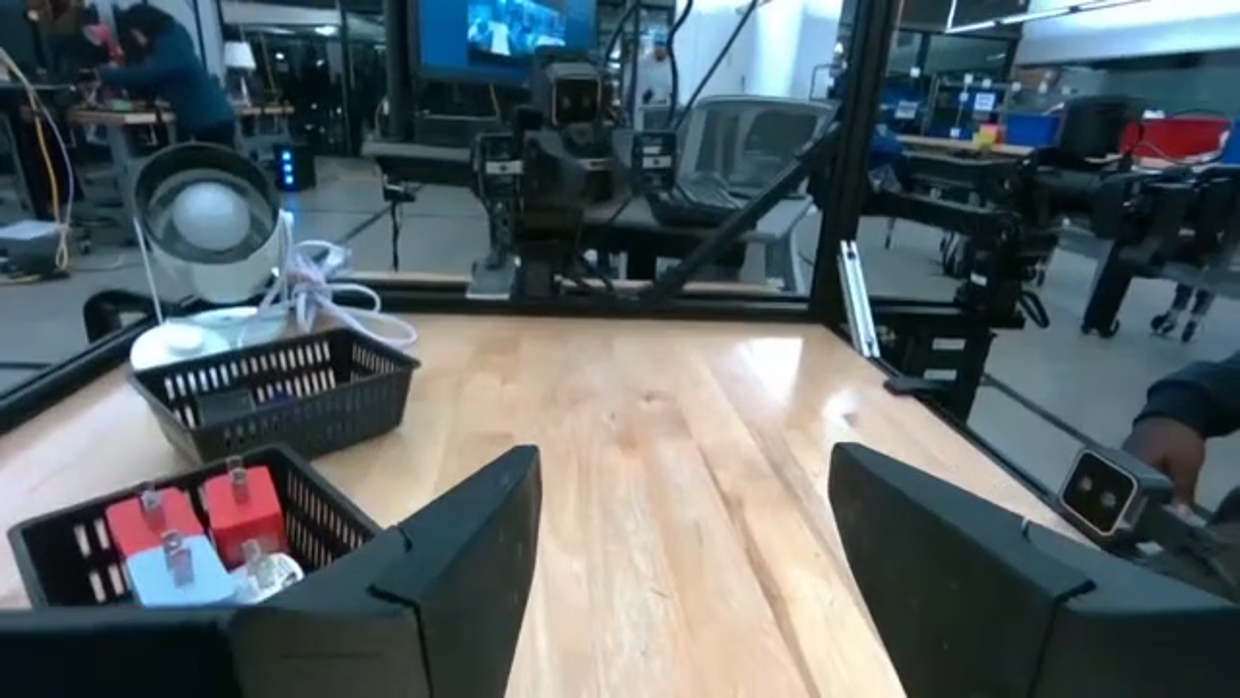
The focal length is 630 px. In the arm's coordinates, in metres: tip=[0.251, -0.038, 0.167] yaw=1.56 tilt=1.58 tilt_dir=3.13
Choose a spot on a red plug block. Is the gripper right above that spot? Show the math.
Red plug block: at (243, 503)
Where the gripper would land: below the picture
Gap right in the picture ~ -0.180 m
Gap up in the picture ~ 0.153 m
Picture right, in the arm's axes = (cos(yaw), sin(yaw)) = (cos(1.56), sin(1.56)) = (0.011, 1.000)
Picture up, in the arm's axes = (-sin(yaw), cos(yaw)) = (-1.000, 0.011)
Move = gap right * picture right + gap up * picture up = -0.180 * (0.011, 1.000) + 0.153 * (-1.000, 0.011) = (-0.155, -0.178) m
Target = tip + move = (0.251, -0.038) + (-0.155, -0.178) = (0.096, -0.216) m
Length of the move = sqrt((-0.155)**2 + (-0.178)**2) = 0.236 m
Lined up (within 0.02 m)? 0.236 >= 0.02, so no
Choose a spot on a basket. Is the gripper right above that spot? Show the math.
Basket: at (70, 565)
Where the gripper would land: below the picture
Gap right in the picture ~ -0.251 m
Gap up in the picture ~ 0.136 m
Picture right, in the arm's axes = (cos(yaw), sin(yaw)) = (cos(1.56), sin(1.56)) = (0.011, 1.000)
Picture up, in the arm's axes = (-sin(yaw), cos(yaw)) = (-1.000, 0.011)
Move = gap right * picture right + gap up * picture up = -0.251 * (0.011, 1.000) + 0.136 * (-1.000, 0.011) = (-0.139, -0.250) m
Target = tip + move = (0.251, -0.038) + (-0.139, -0.250) = (0.112, -0.288) m
Length of the move = sqrt((-0.139)**2 + (-0.250)**2) = 0.286 m
Lined up (within 0.02 m)? 0.286 >= 0.02, so no
